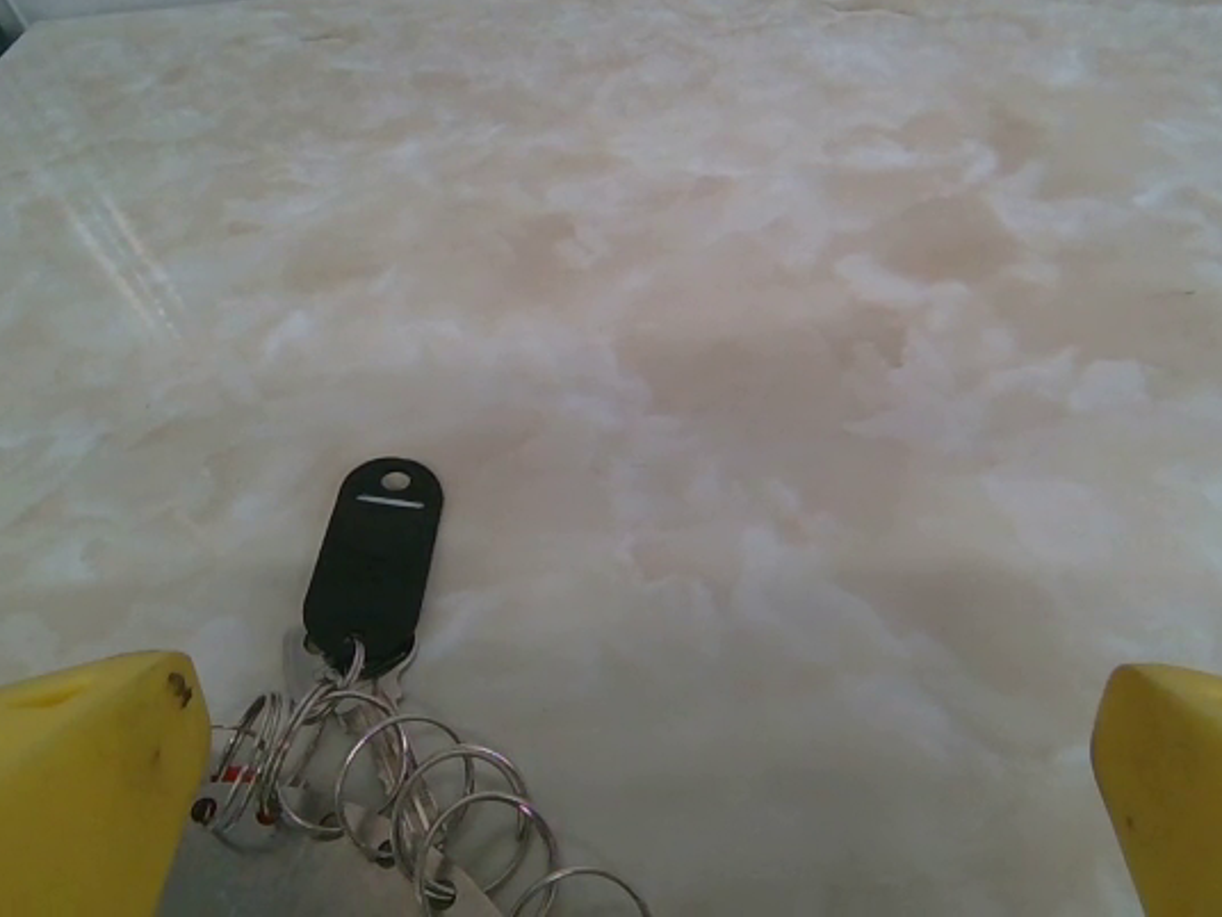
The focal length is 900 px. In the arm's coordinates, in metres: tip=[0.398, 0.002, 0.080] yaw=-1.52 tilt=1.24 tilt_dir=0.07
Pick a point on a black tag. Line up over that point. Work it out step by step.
Black tag: pixel (377, 562)
Spot straight below the gripper: (672, 892)
Gap right in the image ≈ -0.059 m
Gap up in the image ≈ 0.060 m
Image right, in the arm's axes = (cos(yaw), sin(yaw)) = (cos(-1.52), sin(-1.52)) = (0.051, -0.999)
Image up, in the arm's axes = (-sin(yaw), cos(yaw)) = (0.999, 0.051)
Move = gap right × image right + gap up × image up = -0.059 × (0.051, -0.999) + 0.060 × (0.999, 0.051) = (0.057, 0.062) m
New position = tip + move = (0.398, 0.002) + (0.057, 0.062) = (0.455, 0.064) m
Distance to move = √(0.057² + 0.062²) = 0.084 m
Lined up before moving (within 0.02 m)? 0.084 ≥ 0.02, so no
